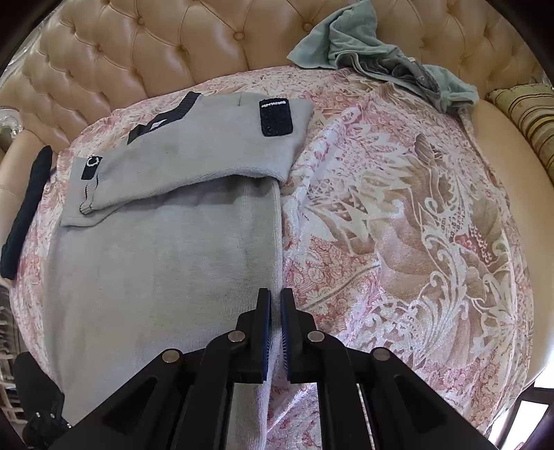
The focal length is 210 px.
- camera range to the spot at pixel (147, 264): 14.5 centimeters
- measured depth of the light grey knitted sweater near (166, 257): 14.5 centimeters
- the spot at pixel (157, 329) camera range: 12.1 centimeters
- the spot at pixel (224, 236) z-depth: 14.2 centimeters
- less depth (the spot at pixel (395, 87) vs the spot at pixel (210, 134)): The spot at pixel (210, 134)
